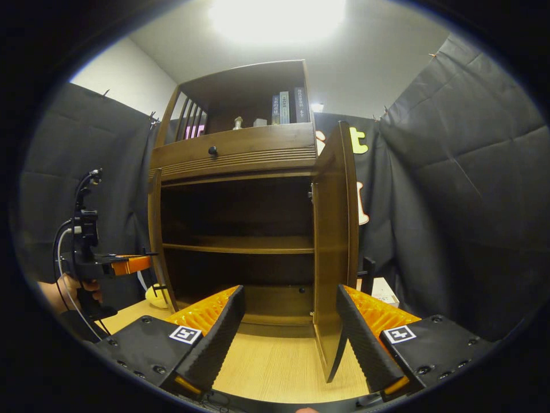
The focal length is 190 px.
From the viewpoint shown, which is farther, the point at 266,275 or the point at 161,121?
the point at 266,275

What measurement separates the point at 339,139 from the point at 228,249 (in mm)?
427

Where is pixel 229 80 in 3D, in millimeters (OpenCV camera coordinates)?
(-224, -646, 642)

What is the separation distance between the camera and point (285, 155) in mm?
460

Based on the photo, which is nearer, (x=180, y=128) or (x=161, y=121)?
(x=161, y=121)

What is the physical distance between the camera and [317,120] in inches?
50.87

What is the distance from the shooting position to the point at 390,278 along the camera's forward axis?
0.946m

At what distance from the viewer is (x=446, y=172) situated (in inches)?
20.66

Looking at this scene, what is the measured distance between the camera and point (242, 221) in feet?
2.760

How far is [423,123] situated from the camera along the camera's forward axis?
630 millimetres

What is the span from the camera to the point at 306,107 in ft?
1.809

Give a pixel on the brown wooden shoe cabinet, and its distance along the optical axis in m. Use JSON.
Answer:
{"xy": [236, 155], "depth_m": 0.481}

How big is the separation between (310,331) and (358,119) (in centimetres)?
164.8

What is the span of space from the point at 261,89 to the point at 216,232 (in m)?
0.810

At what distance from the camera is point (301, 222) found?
821 millimetres

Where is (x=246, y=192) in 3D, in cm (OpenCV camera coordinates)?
(-13.2, -7.2, 83.3)

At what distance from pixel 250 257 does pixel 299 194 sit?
428 mm

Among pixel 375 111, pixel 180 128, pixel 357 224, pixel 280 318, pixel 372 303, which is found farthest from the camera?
pixel 375 111
